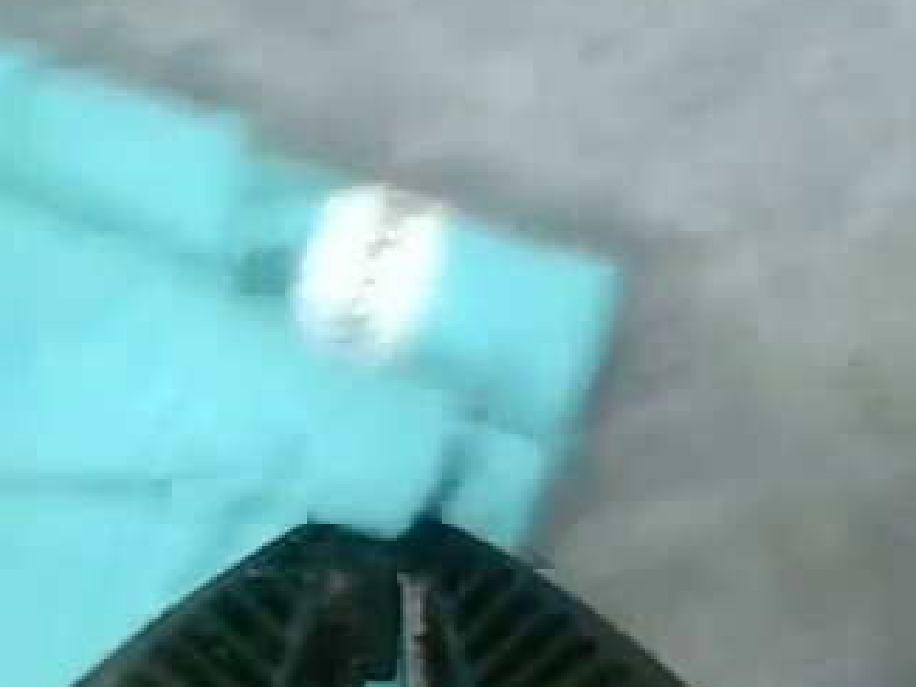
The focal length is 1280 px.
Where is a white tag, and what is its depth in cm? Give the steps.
Location: (364, 282)
Edges: (343, 348), (395, 193)
Size in the image = sqrt((395 - 343)^2 + (348 - 193)^2) = 163 px
True size ≈ 1.6 cm
Distance from the camera = focal length * true size / size in the image = 1280 * 1.6 / 163 = 12.6 cm
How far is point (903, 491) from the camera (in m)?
0.14
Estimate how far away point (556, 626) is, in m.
0.11
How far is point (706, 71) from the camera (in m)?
0.12
